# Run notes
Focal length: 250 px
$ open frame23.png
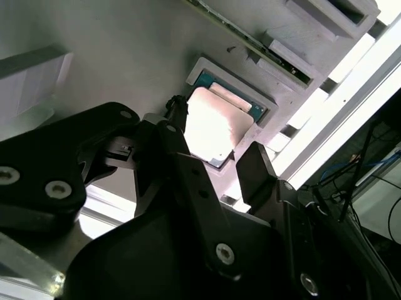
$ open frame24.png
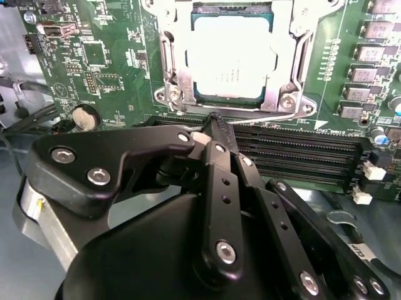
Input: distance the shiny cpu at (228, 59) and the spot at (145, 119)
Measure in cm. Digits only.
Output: 7.9
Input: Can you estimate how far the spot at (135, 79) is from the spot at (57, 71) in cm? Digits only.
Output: 6.5
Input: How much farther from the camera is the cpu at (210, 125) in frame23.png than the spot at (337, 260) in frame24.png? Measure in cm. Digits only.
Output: 6.9
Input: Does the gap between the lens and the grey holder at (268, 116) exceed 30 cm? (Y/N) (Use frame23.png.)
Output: N
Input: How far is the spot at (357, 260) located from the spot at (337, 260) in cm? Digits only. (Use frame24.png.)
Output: 1.1
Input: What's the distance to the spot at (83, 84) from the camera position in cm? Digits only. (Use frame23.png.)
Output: 16.2
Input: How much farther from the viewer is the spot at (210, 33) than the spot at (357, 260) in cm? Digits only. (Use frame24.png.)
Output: 4.1
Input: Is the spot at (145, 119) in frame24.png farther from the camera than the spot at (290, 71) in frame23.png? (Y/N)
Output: Y
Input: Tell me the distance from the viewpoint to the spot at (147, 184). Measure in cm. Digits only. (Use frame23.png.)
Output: 10.6
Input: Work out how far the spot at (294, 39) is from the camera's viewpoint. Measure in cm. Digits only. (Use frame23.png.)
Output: 14.5
